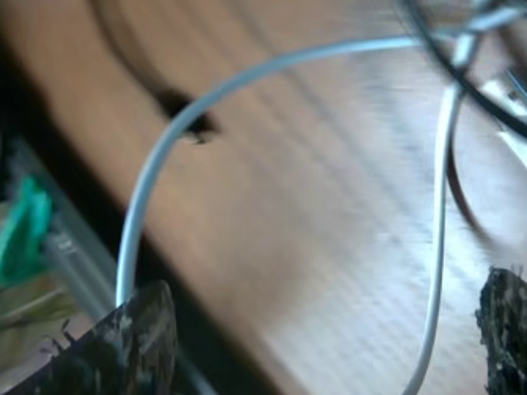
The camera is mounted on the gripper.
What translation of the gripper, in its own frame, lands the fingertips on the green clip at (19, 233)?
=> Left 16.6 centimetres; down 9.0 centimetres; forward 16.1 centimetres.
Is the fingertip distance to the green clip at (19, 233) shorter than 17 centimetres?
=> No.
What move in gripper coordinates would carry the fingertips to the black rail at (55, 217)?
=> Left 14.2 centimetres; down 7.8 centimetres; forward 15.9 centimetres.
